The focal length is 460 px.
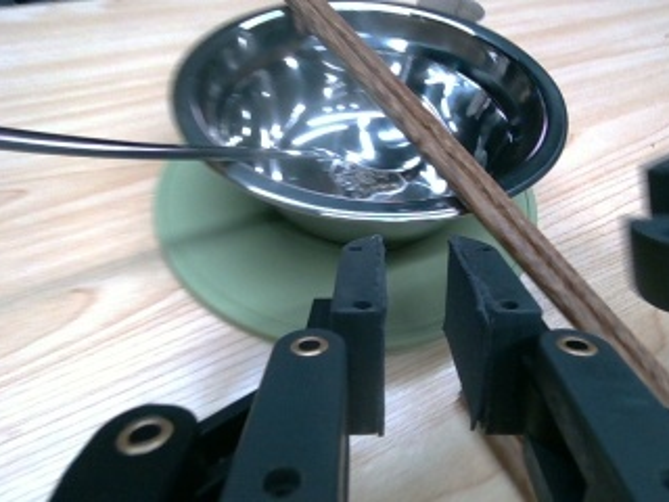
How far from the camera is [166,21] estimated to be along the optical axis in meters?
0.29

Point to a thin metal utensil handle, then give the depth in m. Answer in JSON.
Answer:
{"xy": [53, 143], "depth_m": 0.097}

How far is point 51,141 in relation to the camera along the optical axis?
97mm

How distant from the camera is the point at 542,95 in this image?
161 mm

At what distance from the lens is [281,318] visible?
155mm

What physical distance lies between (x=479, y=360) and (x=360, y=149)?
14.3 cm

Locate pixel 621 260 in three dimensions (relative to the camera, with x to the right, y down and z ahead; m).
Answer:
(0.119, 0.004, 0.177)

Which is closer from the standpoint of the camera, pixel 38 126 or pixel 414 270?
pixel 414 270

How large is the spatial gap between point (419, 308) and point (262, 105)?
0.10 meters

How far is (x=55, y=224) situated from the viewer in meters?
0.18

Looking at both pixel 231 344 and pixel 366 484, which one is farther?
pixel 231 344

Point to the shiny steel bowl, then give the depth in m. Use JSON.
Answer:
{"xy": [272, 95], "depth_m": 0.195}

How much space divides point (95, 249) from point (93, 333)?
37 mm

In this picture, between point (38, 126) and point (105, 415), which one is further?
point (38, 126)

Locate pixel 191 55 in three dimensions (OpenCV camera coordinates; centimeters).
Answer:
(-5.2, -7.1, 16.9)

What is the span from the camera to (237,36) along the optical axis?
182mm

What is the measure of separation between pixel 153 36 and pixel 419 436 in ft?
0.89

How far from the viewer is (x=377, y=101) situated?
0.15 meters

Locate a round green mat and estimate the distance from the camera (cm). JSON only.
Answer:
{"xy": [231, 260], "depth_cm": 17.0}

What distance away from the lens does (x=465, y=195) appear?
0.398ft
